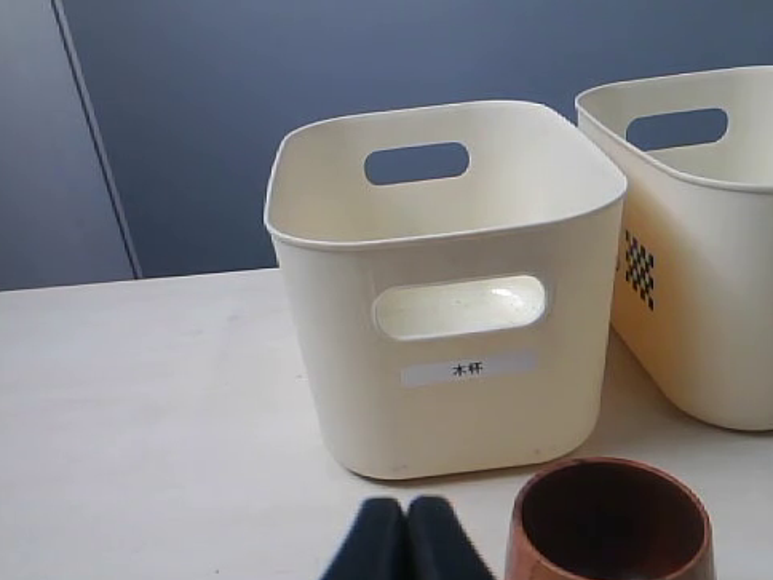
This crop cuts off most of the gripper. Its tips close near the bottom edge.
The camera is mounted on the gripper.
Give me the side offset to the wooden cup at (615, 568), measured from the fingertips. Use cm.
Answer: right by 9.5 centimeters
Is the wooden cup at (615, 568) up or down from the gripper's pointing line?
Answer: down
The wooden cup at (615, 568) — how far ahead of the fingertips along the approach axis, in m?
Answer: 0.190 meters
